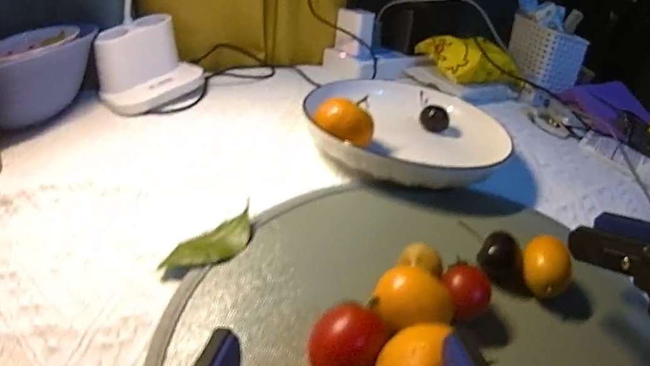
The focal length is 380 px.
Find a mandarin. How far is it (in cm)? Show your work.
Location: (344, 120)
Edge pixels: (318, 106), (373, 134)
Size in pixels = sqrt((373 - 318)**2 + (134 - 106)**2) = 62 px
Actual size ~ 4.5 cm
Depth = focal length * actual size / size in pixels = 380 * 4.5 / 62 = 27.6 cm
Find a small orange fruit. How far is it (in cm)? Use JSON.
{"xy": [546, 266], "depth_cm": 18.8}
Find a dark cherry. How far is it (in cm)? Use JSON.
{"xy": [433, 117], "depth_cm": 32.4}
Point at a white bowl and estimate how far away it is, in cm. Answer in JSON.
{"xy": [465, 149], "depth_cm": 32.2}
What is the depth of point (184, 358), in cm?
15.1
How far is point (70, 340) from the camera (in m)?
0.14
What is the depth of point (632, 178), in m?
0.35
